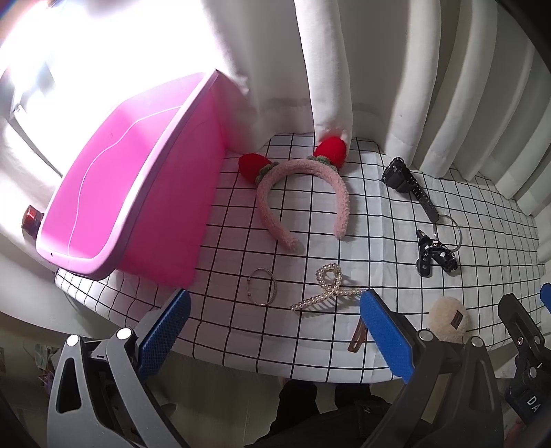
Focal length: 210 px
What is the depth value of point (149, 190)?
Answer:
The depth is 0.161 meters.
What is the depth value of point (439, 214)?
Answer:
The depth is 0.311 meters.
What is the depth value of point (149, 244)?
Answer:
The depth is 0.188 meters.
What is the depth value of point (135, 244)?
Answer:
The depth is 0.162 meters.
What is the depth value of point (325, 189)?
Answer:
The depth is 0.355 meters.
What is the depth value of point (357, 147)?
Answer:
The depth is 0.395 meters.
